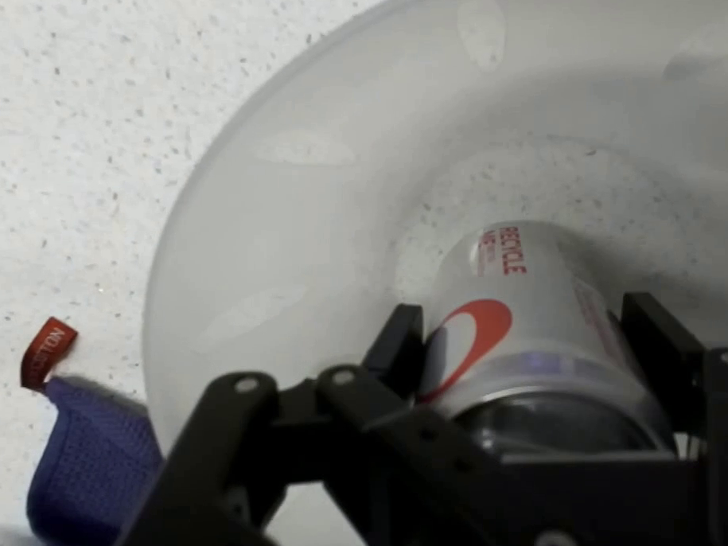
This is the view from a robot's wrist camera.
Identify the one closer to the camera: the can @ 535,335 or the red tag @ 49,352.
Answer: the can
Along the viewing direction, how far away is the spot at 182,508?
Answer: 8.8 cm
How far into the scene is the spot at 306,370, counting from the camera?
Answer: 21.9 cm
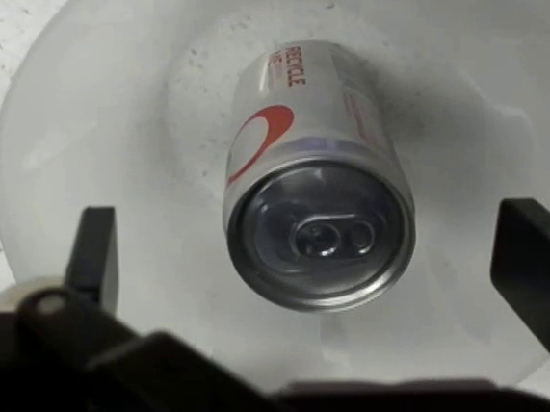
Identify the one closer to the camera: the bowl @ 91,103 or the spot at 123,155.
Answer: the bowl @ 91,103
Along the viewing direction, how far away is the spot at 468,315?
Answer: 29.2 cm
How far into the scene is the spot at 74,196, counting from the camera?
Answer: 23.9 cm
